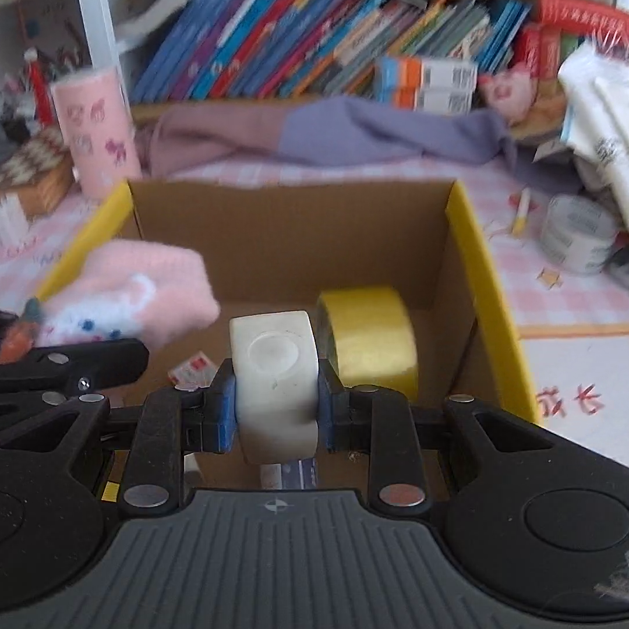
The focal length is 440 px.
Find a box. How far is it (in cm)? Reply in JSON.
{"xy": [491, 298], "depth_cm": 19.0}
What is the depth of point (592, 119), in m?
0.366
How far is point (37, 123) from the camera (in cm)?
77.2
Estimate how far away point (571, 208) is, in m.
0.373
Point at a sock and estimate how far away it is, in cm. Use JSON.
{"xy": [148, 286], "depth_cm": 17.0}
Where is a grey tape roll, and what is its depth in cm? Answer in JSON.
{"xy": [576, 233], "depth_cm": 33.7}
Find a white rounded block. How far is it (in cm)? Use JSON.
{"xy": [275, 378], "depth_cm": 12.4}
